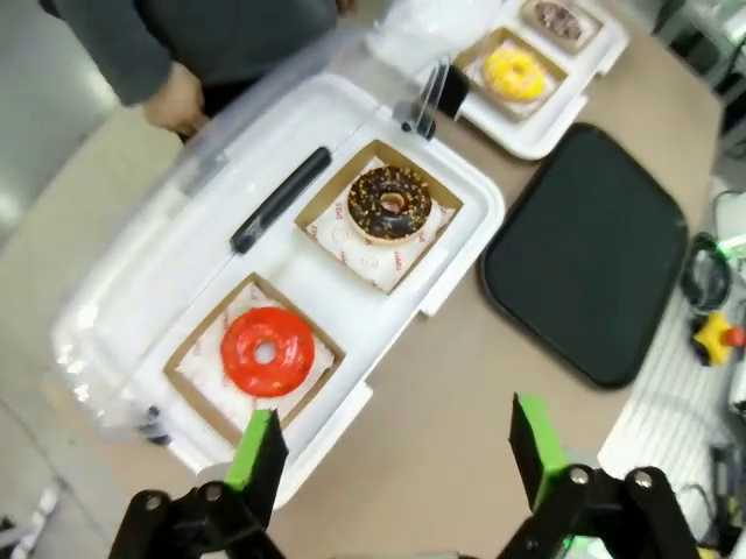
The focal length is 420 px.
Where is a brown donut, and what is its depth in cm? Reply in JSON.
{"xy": [389, 185], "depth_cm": 45.6}
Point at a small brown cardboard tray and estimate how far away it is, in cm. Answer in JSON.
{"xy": [514, 110], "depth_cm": 52.6}
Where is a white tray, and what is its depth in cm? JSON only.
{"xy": [159, 282], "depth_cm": 25.8}
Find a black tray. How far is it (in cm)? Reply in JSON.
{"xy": [584, 261], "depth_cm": 50.0}
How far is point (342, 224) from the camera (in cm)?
46.9
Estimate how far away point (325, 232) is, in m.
0.462
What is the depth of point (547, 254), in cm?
49.5
